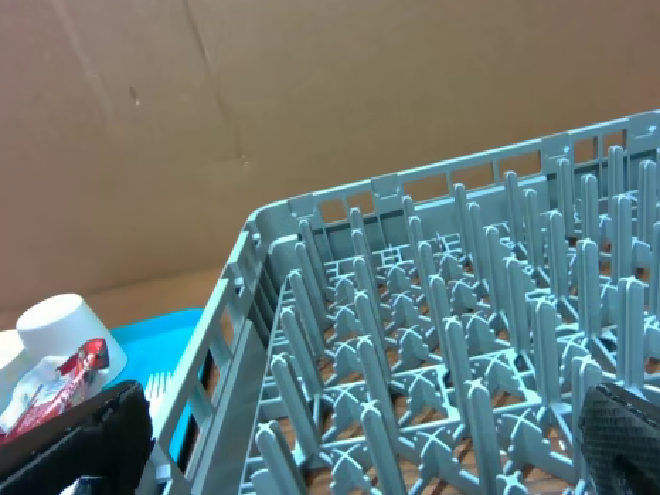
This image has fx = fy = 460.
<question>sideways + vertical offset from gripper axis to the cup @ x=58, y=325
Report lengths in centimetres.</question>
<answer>Left: 28.1 centimetres; down: 17.3 centimetres</answer>
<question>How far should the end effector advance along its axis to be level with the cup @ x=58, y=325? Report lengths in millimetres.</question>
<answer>270 millimetres</answer>
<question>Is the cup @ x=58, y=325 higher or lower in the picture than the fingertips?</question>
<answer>Higher</answer>
